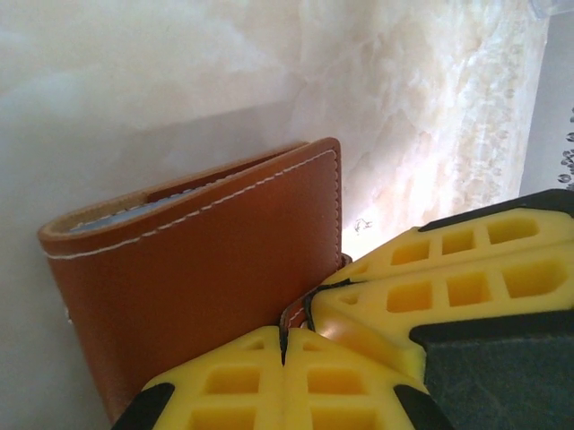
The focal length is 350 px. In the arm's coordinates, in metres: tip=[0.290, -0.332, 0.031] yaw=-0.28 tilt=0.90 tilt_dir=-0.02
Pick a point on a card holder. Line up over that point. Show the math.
Card holder: at (207, 260)
Going straight down, the gripper lands at: (284, 346)
Gap right in the picture ≈ -0.023 m
Gap up in the picture ≈ 0.031 m
Picture right, in the arm's axes = (cos(yaw), sin(yaw)) = (cos(-0.28), sin(-0.28)) = (0.961, -0.276)
Picture up, in the arm's axes = (-sin(yaw), cos(yaw)) = (0.276, 0.961)
Move = gap right × picture right + gap up × picture up = -0.023 × (0.961, -0.276) + 0.031 × (0.276, 0.961) = (-0.014, 0.036) m
Goal = tip + move = (0.290, -0.332) + (-0.014, 0.036) = (0.276, -0.296) m
Length of the move = √((-0.014)² + 0.036²) = 0.039 m
Already lined up (within 0.02 m)? 0.039 ≥ 0.02, so no
